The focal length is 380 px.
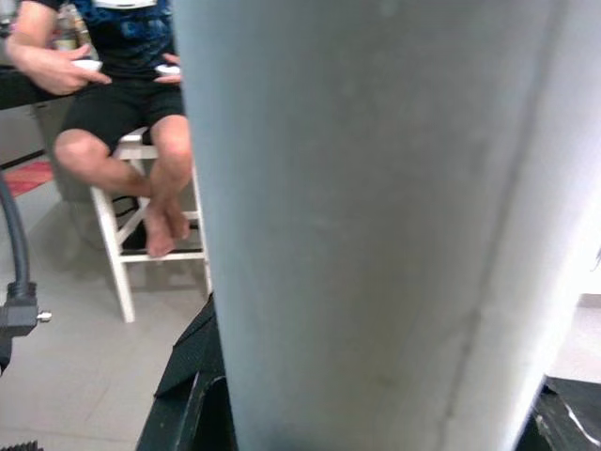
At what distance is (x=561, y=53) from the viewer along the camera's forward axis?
0.125ft

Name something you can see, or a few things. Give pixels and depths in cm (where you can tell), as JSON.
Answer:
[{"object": "person", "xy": [121, 84]}, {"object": "leg", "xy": [377, 226], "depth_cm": 4.4}]

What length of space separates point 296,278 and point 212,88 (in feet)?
0.082

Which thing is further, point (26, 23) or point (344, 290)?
point (26, 23)

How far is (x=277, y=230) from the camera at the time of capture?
0.047 m

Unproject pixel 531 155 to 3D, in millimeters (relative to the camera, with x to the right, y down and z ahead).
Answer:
(25, -7, 40)

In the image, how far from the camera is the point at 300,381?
0.179 feet

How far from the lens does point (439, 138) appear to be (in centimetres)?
4.0

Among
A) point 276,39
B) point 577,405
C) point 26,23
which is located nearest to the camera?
point 276,39

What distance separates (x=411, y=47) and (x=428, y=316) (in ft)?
0.101

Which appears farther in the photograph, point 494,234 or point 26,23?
point 26,23

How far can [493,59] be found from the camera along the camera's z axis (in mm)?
38

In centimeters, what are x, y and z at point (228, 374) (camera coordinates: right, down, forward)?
(-1.2, 2.5, 6.2)

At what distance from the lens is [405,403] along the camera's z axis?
5.3 centimetres

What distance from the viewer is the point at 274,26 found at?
0.039m

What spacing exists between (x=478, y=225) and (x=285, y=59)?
2.8cm

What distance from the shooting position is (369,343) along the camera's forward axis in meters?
0.049
